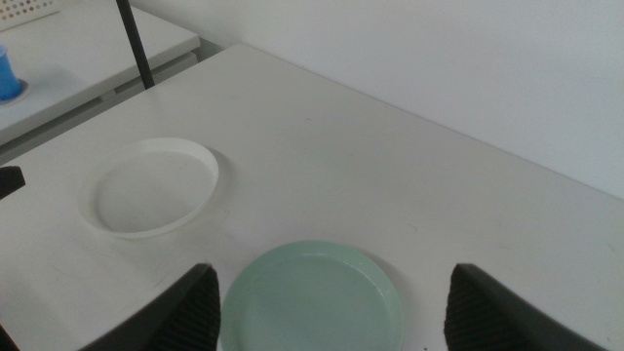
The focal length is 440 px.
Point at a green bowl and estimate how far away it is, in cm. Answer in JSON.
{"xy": [312, 298], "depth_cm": 48.1}
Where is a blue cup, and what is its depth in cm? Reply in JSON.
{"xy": [8, 72], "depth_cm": 75.4}
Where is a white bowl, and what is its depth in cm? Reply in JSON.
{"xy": [151, 185], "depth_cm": 62.1}
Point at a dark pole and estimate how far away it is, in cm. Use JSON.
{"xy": [136, 44], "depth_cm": 76.5}
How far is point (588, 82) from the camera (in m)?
0.529
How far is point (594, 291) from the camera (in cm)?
48.5
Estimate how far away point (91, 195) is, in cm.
60.9
